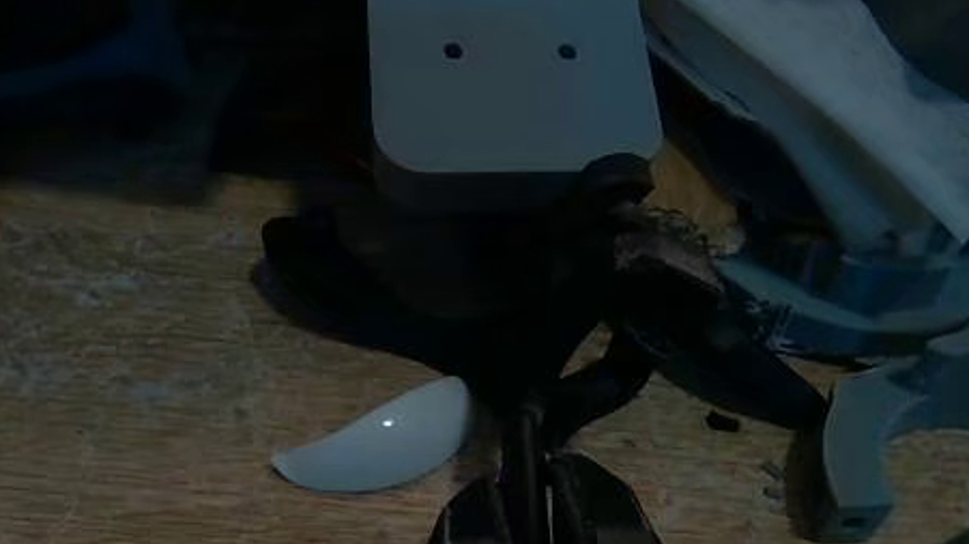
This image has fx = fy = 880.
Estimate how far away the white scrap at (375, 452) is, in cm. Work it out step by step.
Physical size ~ 2.8 cm
Edge pixels: (305, 487), (471, 406)
Size in the image = sqrt((471 - 305)**2 + (487 - 406)**2) = 185 px
Distance from the camera = focal length * physical size / size in the image = 880 * 2.8 / 185 = 13.3 cm
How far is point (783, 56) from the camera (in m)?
0.16
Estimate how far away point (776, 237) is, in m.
0.17
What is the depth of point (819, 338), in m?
0.16
